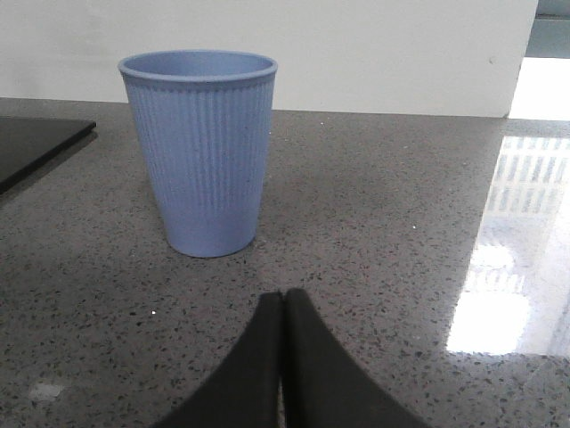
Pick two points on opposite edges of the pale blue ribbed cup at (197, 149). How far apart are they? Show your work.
Physical span ≈ 12.5 cm
Edge pixels: (197, 50), (197, 257)
Span in the image = 257 − 50 = 207 px
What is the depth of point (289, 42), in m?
0.516
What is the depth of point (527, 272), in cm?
25.7
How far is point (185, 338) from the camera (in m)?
0.202
